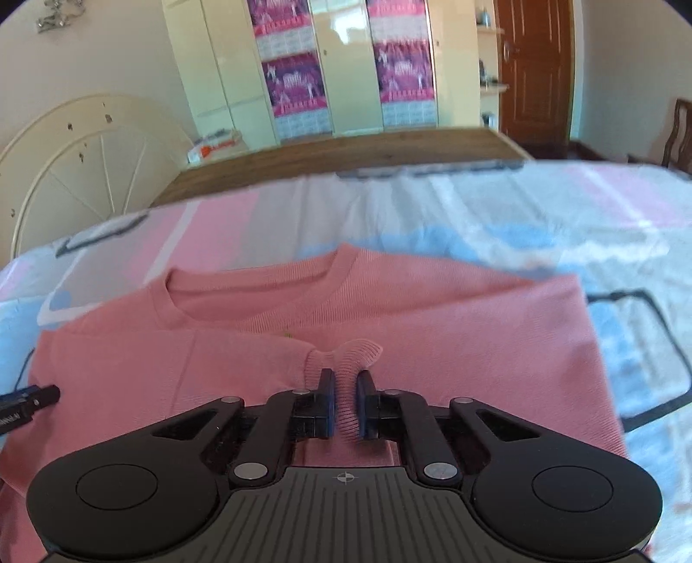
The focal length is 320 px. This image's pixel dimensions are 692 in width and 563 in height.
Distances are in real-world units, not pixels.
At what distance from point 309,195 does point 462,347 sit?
25.1 centimetres

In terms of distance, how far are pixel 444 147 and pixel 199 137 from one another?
70.69 inches

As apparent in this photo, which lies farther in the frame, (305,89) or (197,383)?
(305,89)

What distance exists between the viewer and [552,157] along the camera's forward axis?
2.24m

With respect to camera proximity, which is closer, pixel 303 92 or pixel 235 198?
pixel 235 198

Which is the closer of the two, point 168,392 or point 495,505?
point 495,505

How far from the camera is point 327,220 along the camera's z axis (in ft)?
1.00

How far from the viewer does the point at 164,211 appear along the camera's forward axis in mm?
415

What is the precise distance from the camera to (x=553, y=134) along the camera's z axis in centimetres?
238.2

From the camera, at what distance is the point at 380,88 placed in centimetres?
186.1

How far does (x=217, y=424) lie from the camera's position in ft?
0.24

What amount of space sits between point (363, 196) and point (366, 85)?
80.58 inches

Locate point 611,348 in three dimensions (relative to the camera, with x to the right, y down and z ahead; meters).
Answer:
(0.181, 0.033, 0.157)

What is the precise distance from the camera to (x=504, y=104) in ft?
7.34

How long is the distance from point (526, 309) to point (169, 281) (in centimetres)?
30.4

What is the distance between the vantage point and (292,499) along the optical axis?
50 mm

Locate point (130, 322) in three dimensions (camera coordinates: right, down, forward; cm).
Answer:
(-19.4, 2.1, 24.5)

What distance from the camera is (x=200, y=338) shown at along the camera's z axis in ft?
0.70

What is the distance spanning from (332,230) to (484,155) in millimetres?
1279

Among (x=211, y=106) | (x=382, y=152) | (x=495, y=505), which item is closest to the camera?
(x=495, y=505)

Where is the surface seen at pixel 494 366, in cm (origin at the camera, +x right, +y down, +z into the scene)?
(8.7, 3.8, 16.7)

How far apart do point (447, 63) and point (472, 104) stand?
14.64 inches

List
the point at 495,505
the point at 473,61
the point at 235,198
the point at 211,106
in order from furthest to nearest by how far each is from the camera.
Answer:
the point at 211,106
the point at 473,61
the point at 235,198
the point at 495,505
